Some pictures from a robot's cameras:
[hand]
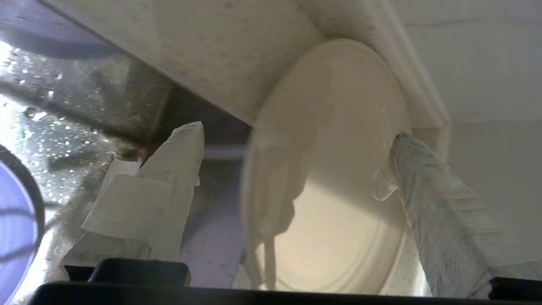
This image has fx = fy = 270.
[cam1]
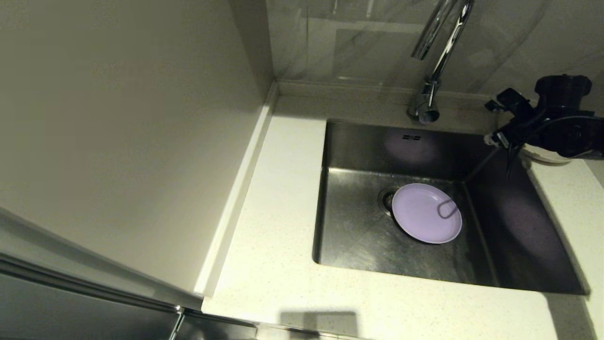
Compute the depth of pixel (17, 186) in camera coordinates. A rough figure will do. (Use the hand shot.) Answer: 25 centimeters
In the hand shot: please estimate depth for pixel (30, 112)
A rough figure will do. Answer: 26 centimeters
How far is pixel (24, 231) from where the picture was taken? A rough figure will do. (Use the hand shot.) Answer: 25 centimeters
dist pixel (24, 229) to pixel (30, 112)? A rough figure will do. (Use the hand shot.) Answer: 11 centimeters
